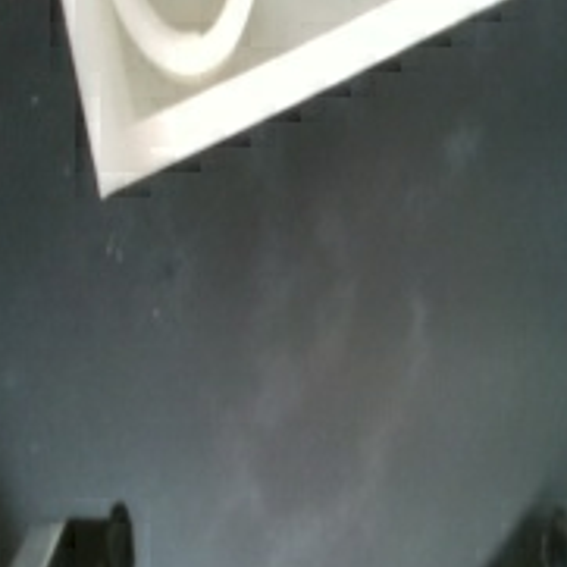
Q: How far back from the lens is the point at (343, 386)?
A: 14.9 cm.
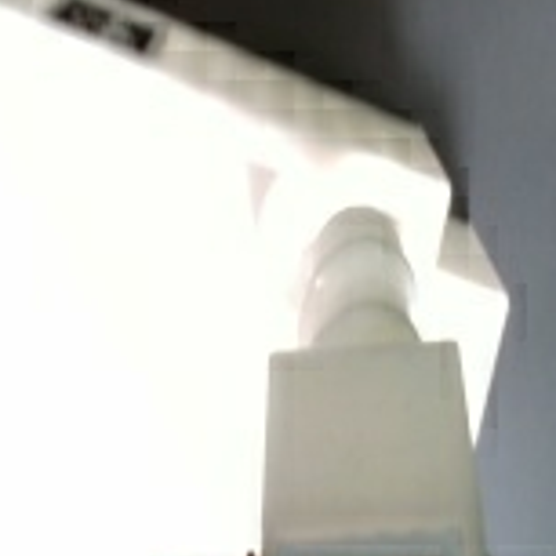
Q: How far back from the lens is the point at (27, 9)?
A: 12.8 cm.
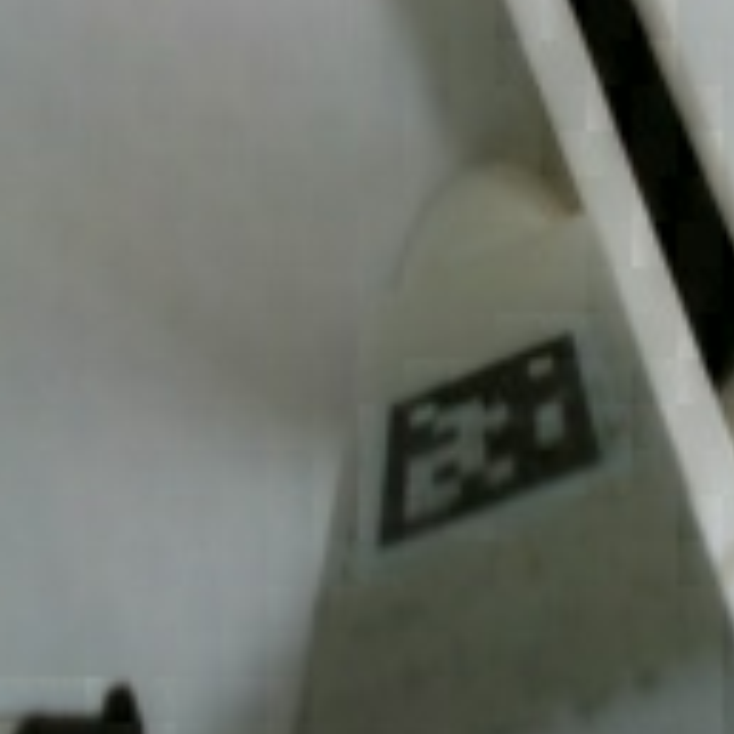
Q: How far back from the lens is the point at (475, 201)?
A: 13.3 cm.
